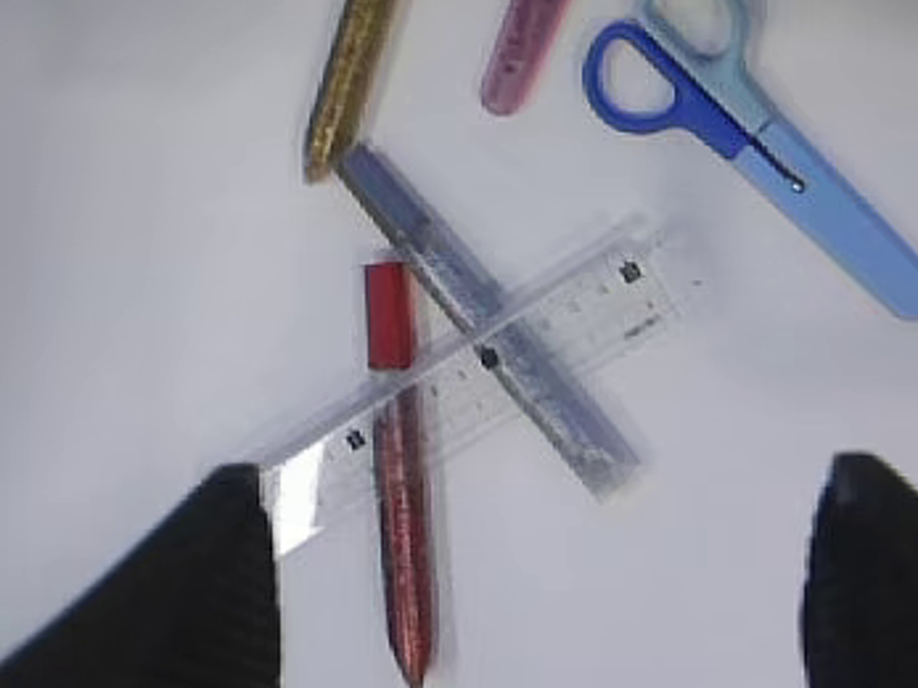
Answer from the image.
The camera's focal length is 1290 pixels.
Prompt: how far till the fingertips are even with the ruler at column 490, row 366
Answer in inches.
Response: Looking down the gripper's axis, the fingertips are behind the ruler at column 490, row 366 by 9.1 inches.

Prompt: how far sideways is the ruler at column 490, row 366 from the tool tip
Answer in inches.
Response: The off-center distance of the ruler at column 490, row 366 from the gripper centerline is 0.3 inches left.

